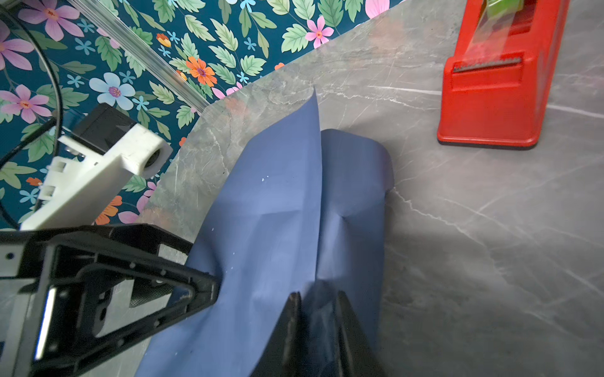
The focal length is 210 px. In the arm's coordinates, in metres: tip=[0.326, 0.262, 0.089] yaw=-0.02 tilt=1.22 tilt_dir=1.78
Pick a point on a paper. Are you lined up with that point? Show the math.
Paper: pixel (277, 212)
Going straight down, the gripper lands at: (314, 302)
Offset right in the picture: about -0.023 m
Offset up in the picture: about 0.049 m
Picture right, in the arm's axes = (cos(yaw), sin(yaw)) = (cos(-0.02), sin(-0.02)) = (1.000, -0.020)
Picture up, in the arm's axes = (-sin(yaw), cos(yaw)) = (0.020, 1.000)
Move = offset right * picture right + offset up * picture up = -0.023 * (1.000, -0.020) + 0.049 * (0.020, 1.000) = (-0.022, 0.049) m
Target = tip + move = (0.326, 0.262) + (-0.022, 0.049) = (0.304, 0.311) m
Distance to move = sqrt((-0.022)^2 + 0.049^2) = 0.054 m
Lined up (within 0.02 m)? 0.054 >= 0.02, so no
